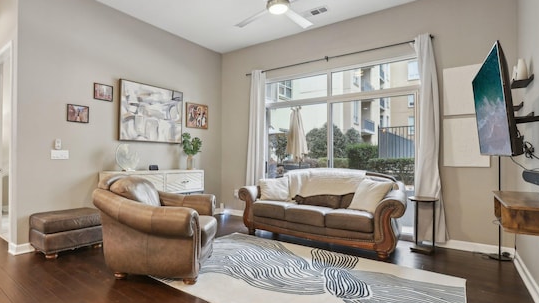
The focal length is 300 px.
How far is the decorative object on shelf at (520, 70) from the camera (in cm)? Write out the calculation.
Endpoints: (520, 58), (520, 80)
Physical size ≈ 19.2 cm
Apparent size = 80 - 58 = 22 px
Depth = focal length * physical size / apparent size = 300 * 19.2 / 22 = 261.8 cm
